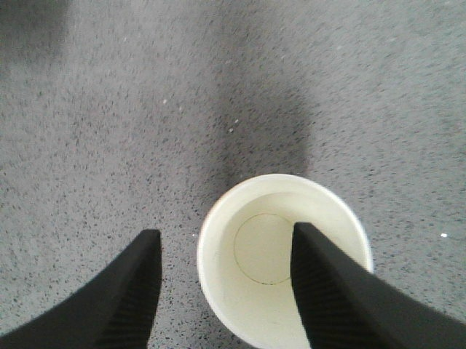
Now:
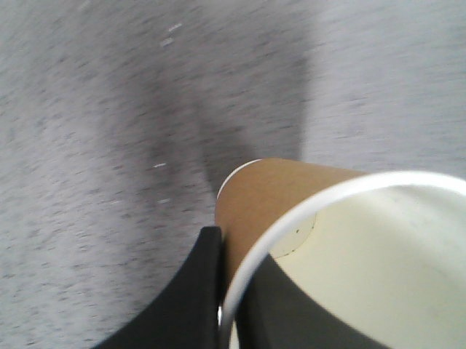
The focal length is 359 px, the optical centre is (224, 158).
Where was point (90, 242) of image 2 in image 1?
[173, 262]
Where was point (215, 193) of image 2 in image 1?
hidden
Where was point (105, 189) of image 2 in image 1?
[185, 225]
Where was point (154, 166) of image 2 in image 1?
hidden
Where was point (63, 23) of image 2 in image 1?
[168, 119]
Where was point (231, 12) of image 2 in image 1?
[274, 111]
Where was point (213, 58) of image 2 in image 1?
[261, 140]
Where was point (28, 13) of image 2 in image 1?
[147, 113]
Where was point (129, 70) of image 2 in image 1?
[206, 147]
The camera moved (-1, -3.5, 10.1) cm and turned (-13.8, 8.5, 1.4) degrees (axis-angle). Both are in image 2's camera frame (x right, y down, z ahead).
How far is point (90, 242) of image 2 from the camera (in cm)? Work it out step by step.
In image 1: (173, 262)
Lens distortion: small
Corrected for the turn = (173, 262) rotated by (13.8, -8.5, -1.4) degrees = (122, 176)
Shift in y = 176 - 242 = -66 px
Pixels from centre = 176 - 158 = 18 px
Depth = (focal length * move down - pixels from centre * move ahead) / shift = (359 * (-3.5) - 18 * 10.1) / (-66) = (-1256.5 - 181.8) / (-66) = -1438.3 / (-66) = 21.8 cm
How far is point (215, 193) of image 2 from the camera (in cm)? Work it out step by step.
In image 1: hidden, so can't triangulate
Estimated depth ~ 22.7 cm
